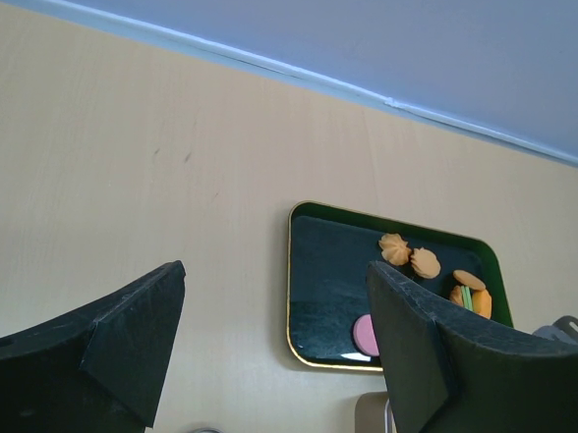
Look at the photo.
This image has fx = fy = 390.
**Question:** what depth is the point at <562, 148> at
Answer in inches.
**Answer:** 31.1 inches.

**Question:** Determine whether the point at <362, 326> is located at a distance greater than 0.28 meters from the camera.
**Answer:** Yes.

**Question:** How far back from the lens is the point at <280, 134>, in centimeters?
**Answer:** 50.3 centimeters.

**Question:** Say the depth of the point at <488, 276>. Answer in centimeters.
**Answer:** 52.2 centimeters.

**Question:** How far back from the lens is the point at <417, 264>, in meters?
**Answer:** 0.468 meters.

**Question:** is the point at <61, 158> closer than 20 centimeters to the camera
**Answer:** No.

